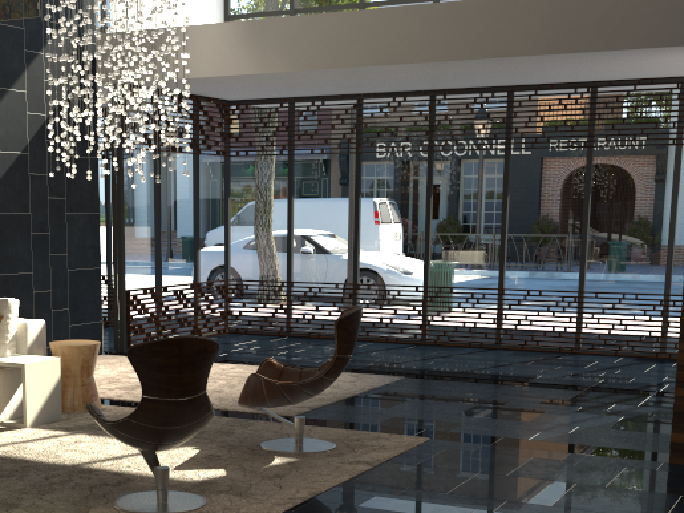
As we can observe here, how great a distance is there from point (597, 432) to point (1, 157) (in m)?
5.89

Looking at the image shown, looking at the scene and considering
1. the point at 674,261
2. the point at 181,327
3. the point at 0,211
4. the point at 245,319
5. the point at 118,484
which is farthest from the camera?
the point at 245,319

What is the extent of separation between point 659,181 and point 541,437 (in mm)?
5178

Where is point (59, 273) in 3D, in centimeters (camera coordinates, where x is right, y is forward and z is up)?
(-281, 1134, -16)

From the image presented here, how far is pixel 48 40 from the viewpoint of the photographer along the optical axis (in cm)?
1037

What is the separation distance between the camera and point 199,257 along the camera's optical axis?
45.0 feet

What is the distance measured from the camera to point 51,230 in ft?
36.8

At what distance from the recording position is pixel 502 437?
7.83m

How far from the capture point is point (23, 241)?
10.8 metres

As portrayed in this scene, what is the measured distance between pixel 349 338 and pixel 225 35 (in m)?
5.29

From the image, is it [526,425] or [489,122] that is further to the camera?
[489,122]

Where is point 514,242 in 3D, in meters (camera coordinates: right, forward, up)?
(1.86, 12.90, 0.12)

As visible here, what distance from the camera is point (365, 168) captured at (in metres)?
13.6

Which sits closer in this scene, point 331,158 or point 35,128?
point 35,128

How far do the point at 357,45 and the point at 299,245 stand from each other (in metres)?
3.45

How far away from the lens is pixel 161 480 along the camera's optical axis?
5.78m

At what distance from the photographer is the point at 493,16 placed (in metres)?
10.5

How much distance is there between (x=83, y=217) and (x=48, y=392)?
395 cm

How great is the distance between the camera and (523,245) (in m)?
12.9

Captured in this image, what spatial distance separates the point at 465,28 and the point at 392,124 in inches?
114

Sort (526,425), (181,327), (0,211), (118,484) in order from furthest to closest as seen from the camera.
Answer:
(181,327) > (0,211) > (526,425) > (118,484)

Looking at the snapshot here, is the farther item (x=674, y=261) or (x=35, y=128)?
(x=674, y=261)

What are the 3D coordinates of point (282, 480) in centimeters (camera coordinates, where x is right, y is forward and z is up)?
(-33, 639, -126)
